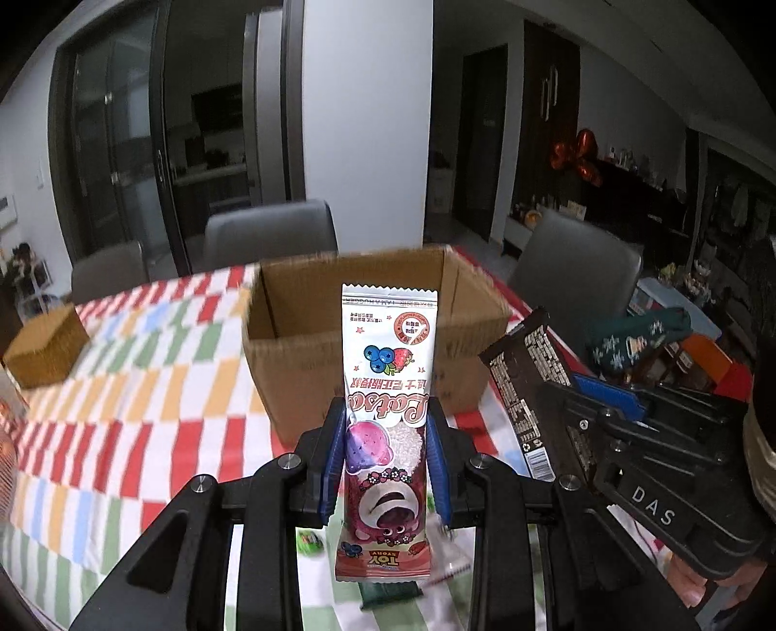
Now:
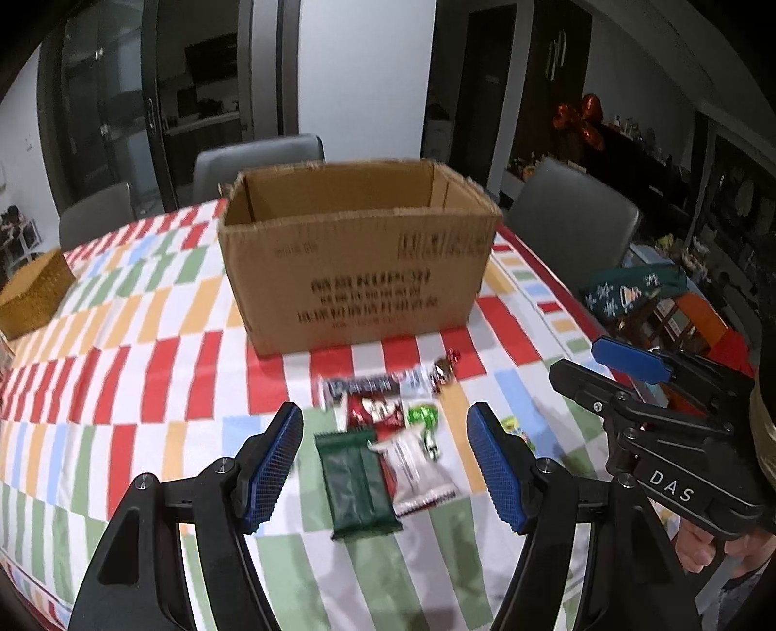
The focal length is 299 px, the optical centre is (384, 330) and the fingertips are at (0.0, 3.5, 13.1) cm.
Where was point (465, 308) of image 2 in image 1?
[478, 393]
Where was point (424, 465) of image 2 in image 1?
[442, 546]
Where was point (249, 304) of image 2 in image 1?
[275, 405]
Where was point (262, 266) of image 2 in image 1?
[287, 376]
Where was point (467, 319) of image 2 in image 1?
[479, 402]
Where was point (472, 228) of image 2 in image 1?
[483, 332]
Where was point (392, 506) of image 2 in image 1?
[415, 580]
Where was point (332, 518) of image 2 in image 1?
[361, 592]
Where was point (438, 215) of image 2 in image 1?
[451, 326]
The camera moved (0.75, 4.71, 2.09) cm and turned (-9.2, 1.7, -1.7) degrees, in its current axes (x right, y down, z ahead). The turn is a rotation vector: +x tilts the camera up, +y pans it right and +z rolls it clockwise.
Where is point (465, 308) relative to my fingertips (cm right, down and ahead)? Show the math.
Match in image 1: (478, 393)
Lens distortion: too large to triangulate
Depth ≈ 30.9 cm
Right of the camera ≈ 8.6 cm
Down from the camera ≈ -2.3 cm
From the fingertips = (right, down, depth) - fingertips = (8.6, -2.3, 30.9) - (0.0, 3.5, 13.1) = (8.6, -5.8, 17.8) cm
Between the fingers? no
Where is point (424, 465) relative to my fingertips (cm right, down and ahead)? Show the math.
Match in image 1: (442, 546)
Lens distortion: too large to triangulate
Depth ≈ 20.7 cm
Right of the camera ≈ 3.0 cm
Down from the camera ≈ 10.1 cm
From the fingertips = (right, down, depth) - fingertips = (3.0, 10.1, 20.7) - (0.0, 3.5, 13.1) = (3.0, 6.6, 7.6) cm
Between the fingers? no
